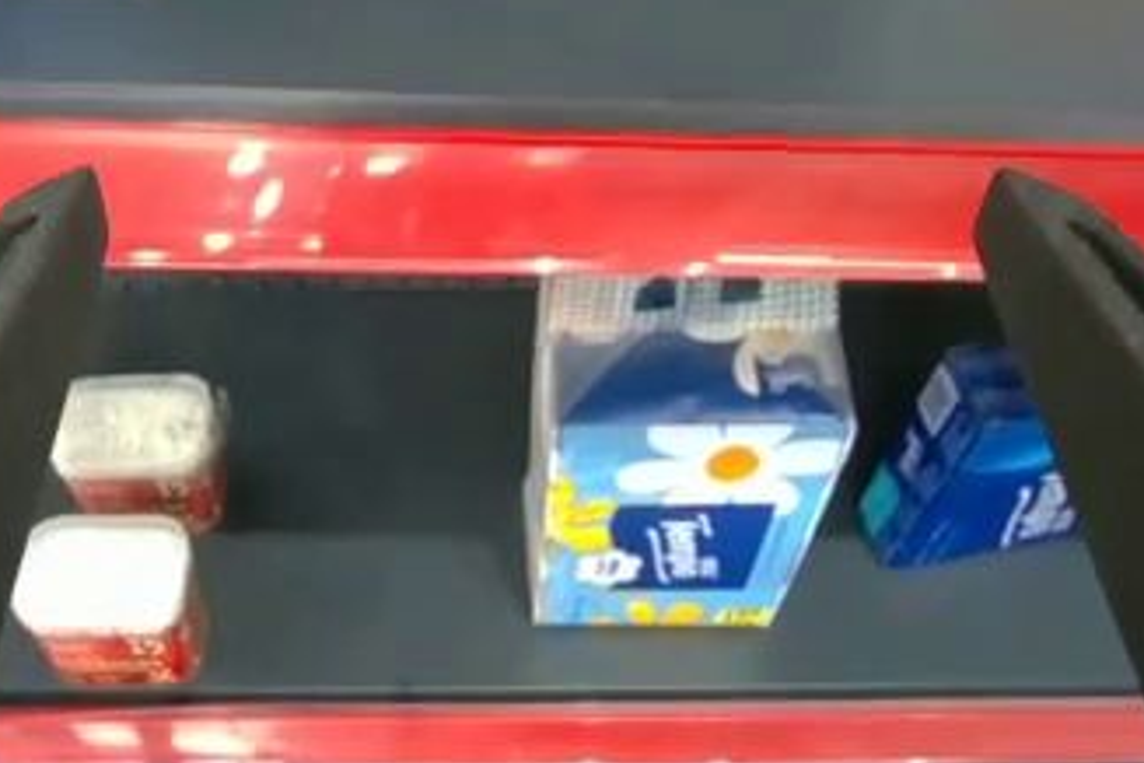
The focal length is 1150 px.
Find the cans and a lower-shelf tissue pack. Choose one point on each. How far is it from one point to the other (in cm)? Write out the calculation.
Cans: at (120, 547), depth ≈ 59.7 cm
Lower-shelf tissue pack: at (690, 491), depth ≈ 54.2 cm
Gap in the image plane ≈ 28.8 cm
Depth gap = 59.7 - 54.2 = 5.5 cm
Distance = √(gap in the image plane² + depth gap²) = √(28.8² + 5.5²) = 29.3 cm
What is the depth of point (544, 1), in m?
0.35
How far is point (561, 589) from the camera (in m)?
0.61
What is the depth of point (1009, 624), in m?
0.66
